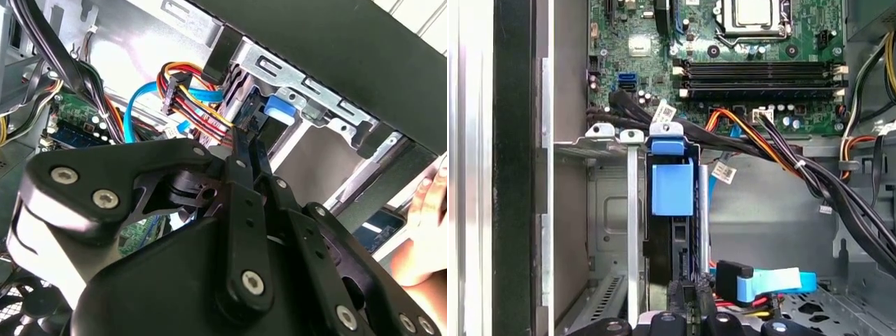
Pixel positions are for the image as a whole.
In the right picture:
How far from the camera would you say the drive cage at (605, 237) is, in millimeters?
318 mm
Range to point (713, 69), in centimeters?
29.9 cm
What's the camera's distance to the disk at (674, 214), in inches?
6.5 in
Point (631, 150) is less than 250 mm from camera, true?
yes
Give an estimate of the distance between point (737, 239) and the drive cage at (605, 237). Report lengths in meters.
0.130 m
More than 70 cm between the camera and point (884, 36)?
no
